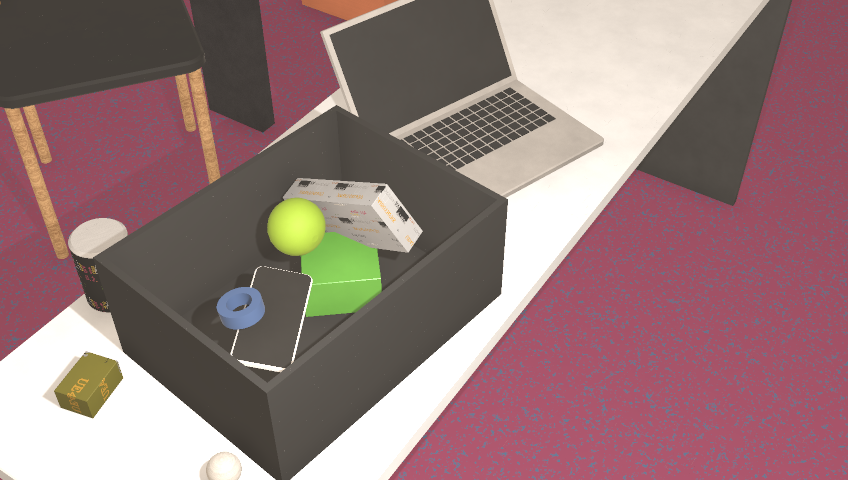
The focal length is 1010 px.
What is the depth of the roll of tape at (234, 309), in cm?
118.6
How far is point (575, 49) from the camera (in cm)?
180.0
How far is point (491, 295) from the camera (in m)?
1.342
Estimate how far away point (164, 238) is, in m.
1.238
